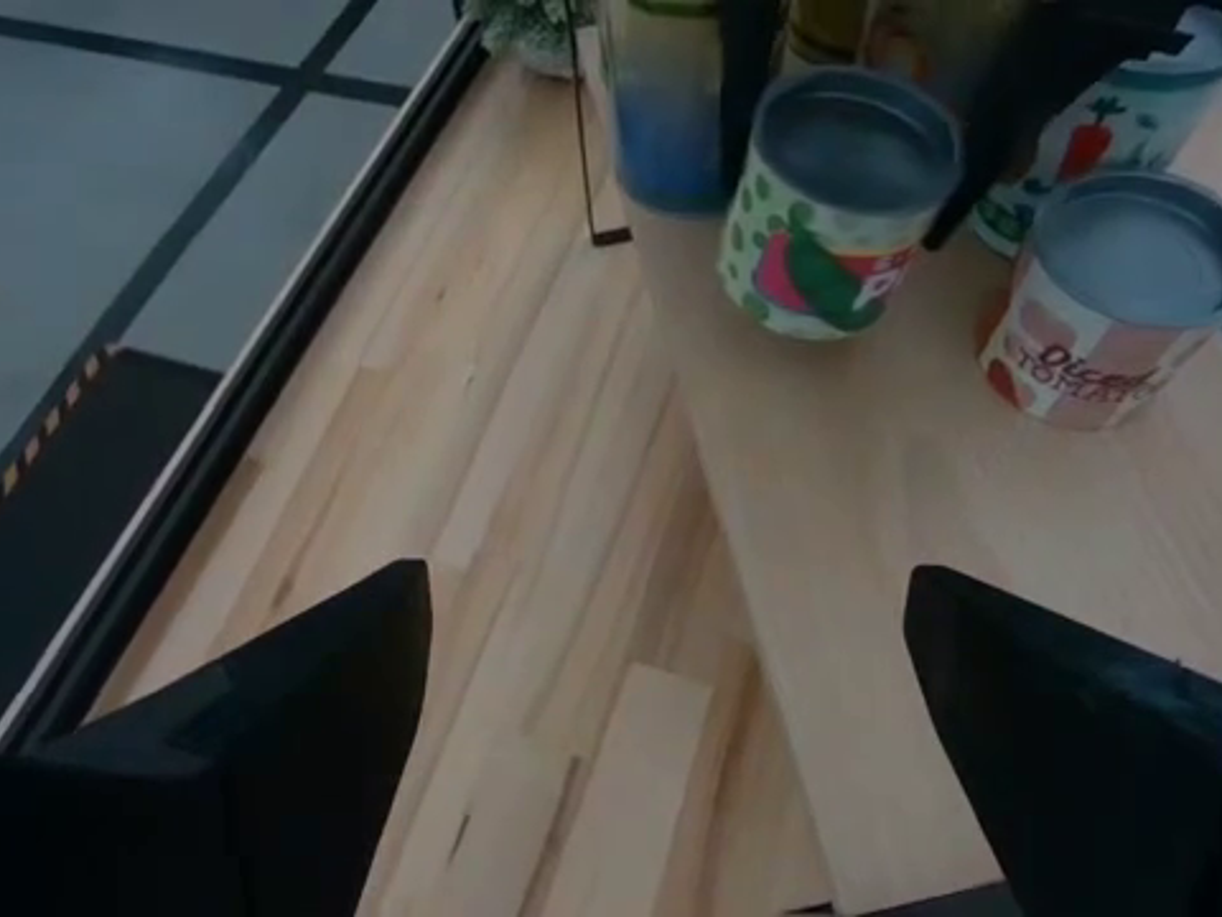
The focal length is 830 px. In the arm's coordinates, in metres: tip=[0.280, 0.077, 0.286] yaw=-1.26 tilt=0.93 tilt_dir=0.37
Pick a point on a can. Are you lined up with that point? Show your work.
Can: at (851, 174)
Where the gripper would land if lowered straight down: (692, 883)
Error right in the picture ≈ 0.055 m
Error up in the picture ≈ 0.162 m
Picture right, in the arm's axes = (cos(yaw), sin(yaw)) = (cos(-1.26), sin(-1.26)) = (0.306, -0.952)
Picture up, in the arm's axes = (-sin(yaw), cos(yaw)) = (0.952, 0.306)
Move = error right × picture right + error up × picture up = 0.055 × (0.306, -0.952) + 0.162 × (0.952, 0.306) = (0.171, -0.003) m
Target = tip + move = (0.280, 0.077) + (0.171, -0.003) = (0.451, 0.074) m
Length of the move = √(0.171² + (-0.003)²) = 0.171 m
Lined up (within 0.02 m)? 0.171 ≥ 0.02, so no
